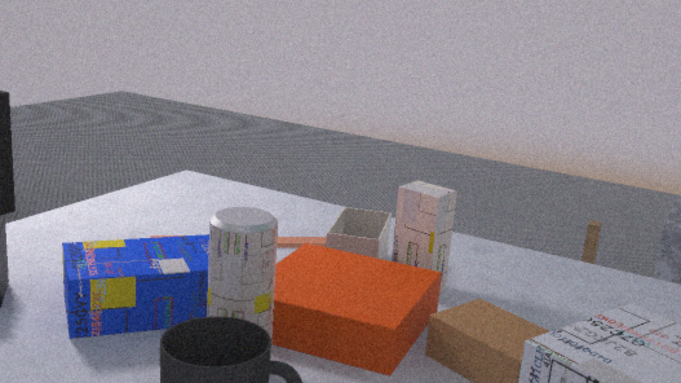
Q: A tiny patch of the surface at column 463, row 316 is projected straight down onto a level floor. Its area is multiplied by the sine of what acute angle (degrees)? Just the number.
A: 90
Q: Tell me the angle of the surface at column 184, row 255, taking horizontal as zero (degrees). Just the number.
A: 0
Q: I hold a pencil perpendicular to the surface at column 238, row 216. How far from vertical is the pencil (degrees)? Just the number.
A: 0
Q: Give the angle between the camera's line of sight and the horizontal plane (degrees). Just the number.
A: 16
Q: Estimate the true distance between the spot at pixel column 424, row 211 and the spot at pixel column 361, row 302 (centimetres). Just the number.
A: 14
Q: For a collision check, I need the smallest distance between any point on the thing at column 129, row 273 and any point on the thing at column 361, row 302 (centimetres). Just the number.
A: 1
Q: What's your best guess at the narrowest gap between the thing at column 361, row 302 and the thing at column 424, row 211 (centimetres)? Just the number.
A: 2
